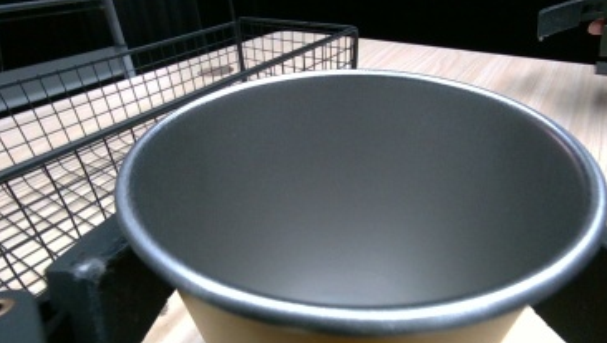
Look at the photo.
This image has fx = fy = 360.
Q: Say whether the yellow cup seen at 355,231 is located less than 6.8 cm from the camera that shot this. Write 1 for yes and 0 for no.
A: 0
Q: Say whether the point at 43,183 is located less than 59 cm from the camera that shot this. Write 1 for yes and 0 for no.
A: 1
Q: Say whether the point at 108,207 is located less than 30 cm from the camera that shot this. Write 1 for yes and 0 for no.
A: 1
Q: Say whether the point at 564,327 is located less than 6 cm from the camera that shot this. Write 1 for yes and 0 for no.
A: 0
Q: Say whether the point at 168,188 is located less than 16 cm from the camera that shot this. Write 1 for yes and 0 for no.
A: 1
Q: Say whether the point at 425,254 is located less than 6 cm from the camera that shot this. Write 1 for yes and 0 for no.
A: 0
